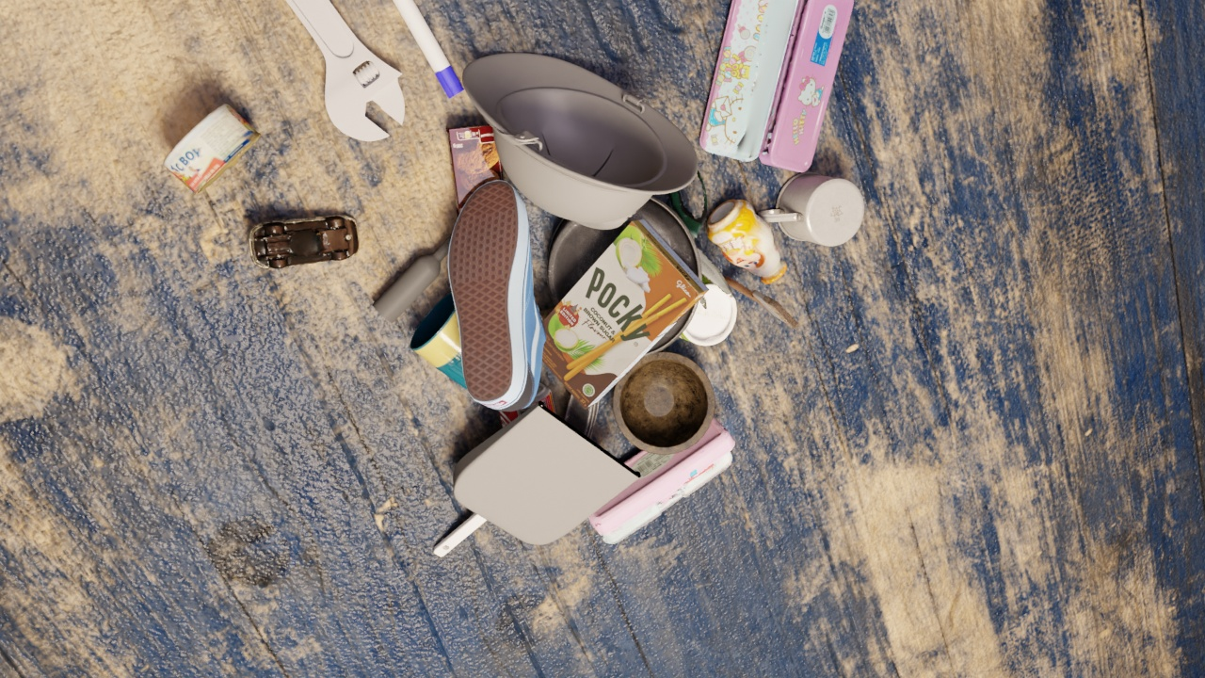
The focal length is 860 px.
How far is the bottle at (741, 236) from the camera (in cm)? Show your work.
Endpoints: (716, 206), (780, 277)
Actual span ≈ 11.3 cm
Apparent span = √((780 − 716)² + (277 − 206)²) = 96 px
Depth = focal length × actual span / apparent span = 860 × 11.3 / 96 = 101.2 cm
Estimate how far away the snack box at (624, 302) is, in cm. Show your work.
Endpoints: (674, 251), (554, 373)
Actual span ≈ 18.1 cm
Apparent span = √((674 − 554)² + (373 − 251)²) = 171 px
Depth = focal length × actual span / apparent span = 860 × 18.1 / 171 = 91.0 cm
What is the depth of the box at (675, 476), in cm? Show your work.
Endpoints: (591, 524), (727, 430)
Actual span ≈ 20.6 cm
Apparent span = √((727 − 591)² + (524 − 430)²) = 165 px
Depth = focal length × actual span / apparent span = 860 × 20.6 / 165 = 107.4 cm
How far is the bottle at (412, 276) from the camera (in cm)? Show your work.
Endpoints: (448, 243), (379, 315)
Actual span ≈ 10.8 cm
Apparent span = √((448 − 379)² + (315 − 243)²) = 100 px
Depth = focal length × actual span / apparent span = 860 × 10.8 / 100 = 92.9 cm
